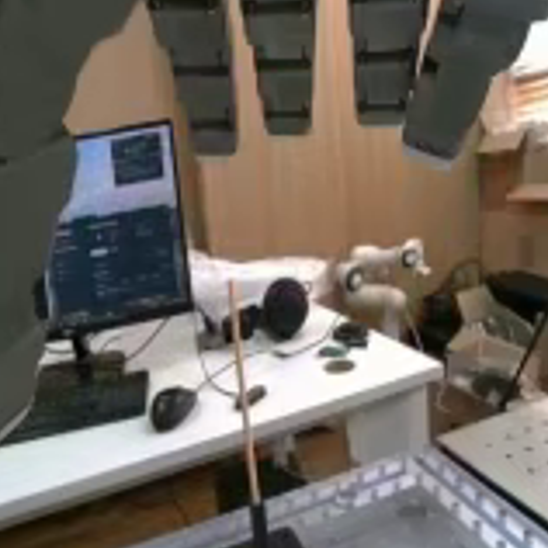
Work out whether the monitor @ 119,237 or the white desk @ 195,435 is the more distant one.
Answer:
The monitor is more distant.
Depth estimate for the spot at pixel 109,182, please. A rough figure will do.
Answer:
Approximately 100 centimetres.
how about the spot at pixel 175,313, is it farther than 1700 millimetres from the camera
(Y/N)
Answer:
N
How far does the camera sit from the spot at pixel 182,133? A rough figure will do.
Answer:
The spot at pixel 182,133 sits about 277 centimetres away.
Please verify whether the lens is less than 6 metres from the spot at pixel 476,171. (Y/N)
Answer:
Y
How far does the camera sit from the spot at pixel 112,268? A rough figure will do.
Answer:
I'd say 100 centimetres.
